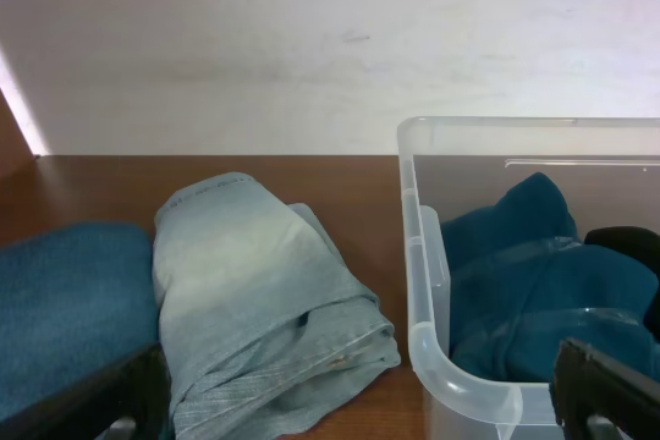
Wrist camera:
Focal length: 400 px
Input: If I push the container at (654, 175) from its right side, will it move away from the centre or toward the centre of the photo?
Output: toward the centre
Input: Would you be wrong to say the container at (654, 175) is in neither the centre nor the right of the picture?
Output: yes
